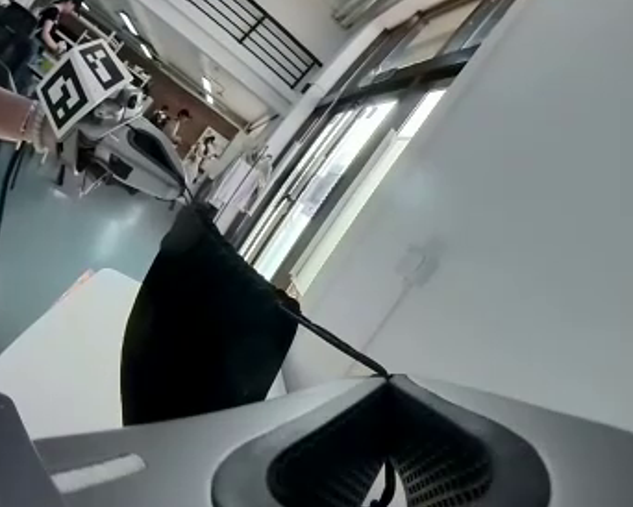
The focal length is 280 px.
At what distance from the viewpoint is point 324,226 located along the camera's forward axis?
199.9 cm

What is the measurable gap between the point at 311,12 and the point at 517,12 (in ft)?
16.47

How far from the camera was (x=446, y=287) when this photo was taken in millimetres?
579

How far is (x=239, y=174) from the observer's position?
3.48 meters

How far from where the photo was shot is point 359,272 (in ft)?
2.83

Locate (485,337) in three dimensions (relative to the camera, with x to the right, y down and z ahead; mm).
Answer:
(312, 166, 452)

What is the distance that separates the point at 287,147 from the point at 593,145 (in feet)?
14.18

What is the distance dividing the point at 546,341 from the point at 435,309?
25.3 cm

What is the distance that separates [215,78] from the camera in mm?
5330

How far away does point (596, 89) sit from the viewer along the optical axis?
0.41 meters

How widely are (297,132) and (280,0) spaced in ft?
8.92

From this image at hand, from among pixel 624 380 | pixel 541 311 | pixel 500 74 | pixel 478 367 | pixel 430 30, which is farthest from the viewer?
pixel 430 30

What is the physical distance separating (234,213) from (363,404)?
13.826ft

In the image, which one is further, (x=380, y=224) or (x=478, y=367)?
(x=380, y=224)

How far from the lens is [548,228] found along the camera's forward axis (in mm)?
425

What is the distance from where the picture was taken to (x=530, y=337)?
0.38m

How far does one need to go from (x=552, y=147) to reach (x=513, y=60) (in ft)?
1.76

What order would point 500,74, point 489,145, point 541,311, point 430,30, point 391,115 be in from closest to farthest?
point 541,311, point 489,145, point 500,74, point 391,115, point 430,30

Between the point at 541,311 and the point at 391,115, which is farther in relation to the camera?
the point at 391,115

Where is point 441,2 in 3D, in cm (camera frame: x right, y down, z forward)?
(151.3, -347.3, 271.7)

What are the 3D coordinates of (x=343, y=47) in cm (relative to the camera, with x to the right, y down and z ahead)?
(29.9, -349.9, 406.4)

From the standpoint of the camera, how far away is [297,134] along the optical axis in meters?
4.33

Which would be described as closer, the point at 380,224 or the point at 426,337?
the point at 426,337
